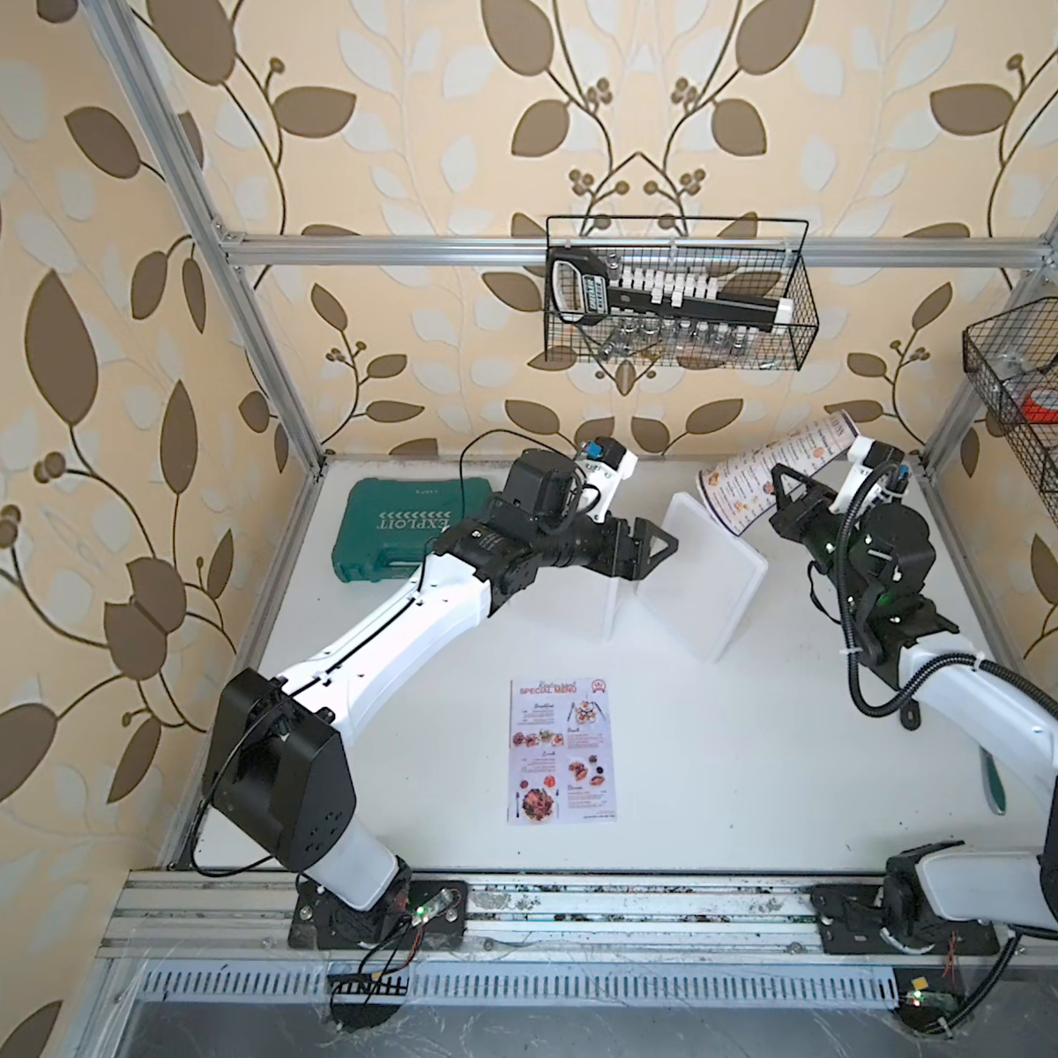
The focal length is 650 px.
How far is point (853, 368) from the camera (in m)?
1.107
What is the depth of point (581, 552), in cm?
68.5
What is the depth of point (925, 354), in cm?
108.2
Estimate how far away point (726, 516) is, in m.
0.841
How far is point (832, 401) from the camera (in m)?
1.157
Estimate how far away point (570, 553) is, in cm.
67.7
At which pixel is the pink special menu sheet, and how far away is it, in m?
(560, 752), 0.883 m
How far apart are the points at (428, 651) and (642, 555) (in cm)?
25.8
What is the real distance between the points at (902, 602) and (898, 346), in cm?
59.4
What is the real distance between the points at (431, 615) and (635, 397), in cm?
73.3
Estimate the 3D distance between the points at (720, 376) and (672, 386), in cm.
8.5
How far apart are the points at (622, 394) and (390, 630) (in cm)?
74.9
